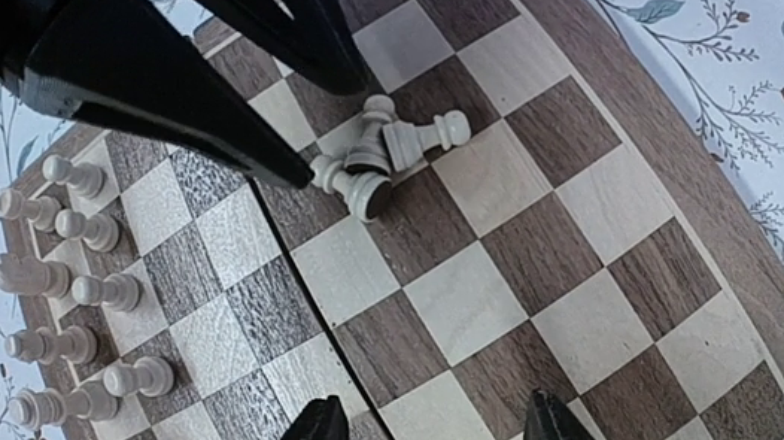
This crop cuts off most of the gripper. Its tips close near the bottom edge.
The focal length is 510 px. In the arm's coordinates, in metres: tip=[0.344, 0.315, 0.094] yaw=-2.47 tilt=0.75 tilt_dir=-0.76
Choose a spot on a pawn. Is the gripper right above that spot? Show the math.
Pawn: pixel (409, 140)
Spot straight below the gripper: (457, 379)
Gap right in the picture ≈ -0.012 m
Gap up in the picture ≈ 0.077 m
Picture right, in the arm's axes = (cos(yaw), sin(yaw)) = (cos(-2.47), sin(-2.47)) = (-0.783, -0.622)
Picture up, in the arm's axes = (-sin(yaw), cos(yaw)) = (0.622, -0.783)
Move = gap right * picture right + gap up * picture up = -0.012 * (-0.783, -0.622) + 0.077 * (0.622, -0.783) = (0.057, -0.053) m
New position = tip + move = (0.344, 0.315) + (0.057, -0.053) = (0.401, 0.262) m
Distance to move = sqrt(0.057^2 + (-0.053)^2) = 0.078 m
Lined up (within 0.02 m)? 0.078 >= 0.02, so no
